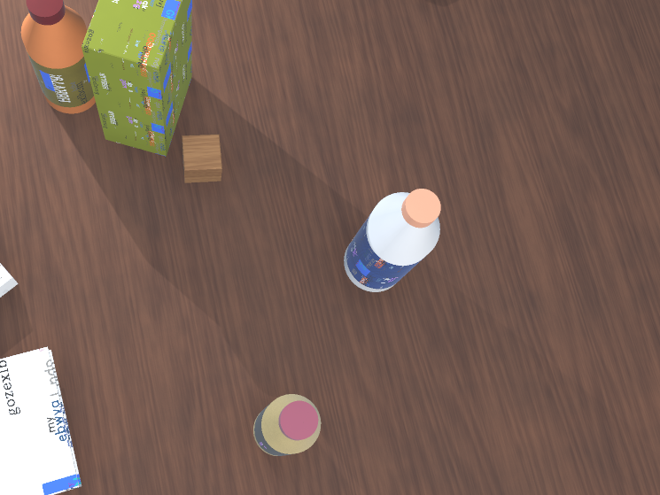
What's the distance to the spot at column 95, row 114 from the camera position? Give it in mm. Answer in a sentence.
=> It's 818 millimetres away.
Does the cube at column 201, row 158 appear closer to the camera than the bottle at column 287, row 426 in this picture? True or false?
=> false
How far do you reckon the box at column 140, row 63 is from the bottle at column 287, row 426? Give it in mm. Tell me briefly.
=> roughly 313 millimetres
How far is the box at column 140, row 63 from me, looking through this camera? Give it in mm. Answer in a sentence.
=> I'd say 639 millimetres.
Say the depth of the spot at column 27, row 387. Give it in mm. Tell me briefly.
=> Maybe 716 millimetres.
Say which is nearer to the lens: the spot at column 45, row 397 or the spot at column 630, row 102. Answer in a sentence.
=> It looks like the spot at column 45, row 397 is nearer.
